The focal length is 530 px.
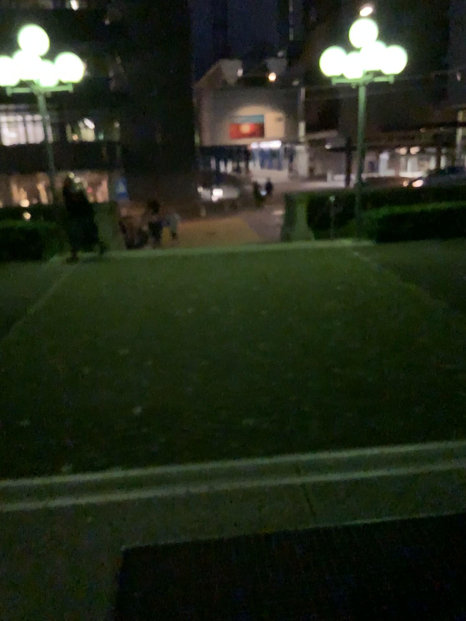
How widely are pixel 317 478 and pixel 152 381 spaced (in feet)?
7.91

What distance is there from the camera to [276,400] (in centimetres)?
420

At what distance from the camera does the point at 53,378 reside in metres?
4.72

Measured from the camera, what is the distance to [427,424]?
3660 millimetres

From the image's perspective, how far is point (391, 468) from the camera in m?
2.57

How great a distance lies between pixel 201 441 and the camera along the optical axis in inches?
143

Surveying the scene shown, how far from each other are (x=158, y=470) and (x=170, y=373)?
84.2 inches

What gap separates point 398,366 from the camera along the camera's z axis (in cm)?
472

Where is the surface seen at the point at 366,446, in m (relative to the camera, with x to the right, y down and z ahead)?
(0.87, 0.92, 3.41)

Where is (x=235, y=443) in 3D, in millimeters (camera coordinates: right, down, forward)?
(24, 952, 3572)

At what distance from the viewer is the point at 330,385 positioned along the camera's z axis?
4406mm

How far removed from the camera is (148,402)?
425 centimetres

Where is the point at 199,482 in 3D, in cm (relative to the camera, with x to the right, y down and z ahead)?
(-16, 85, 250)

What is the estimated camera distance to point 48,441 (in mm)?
3674
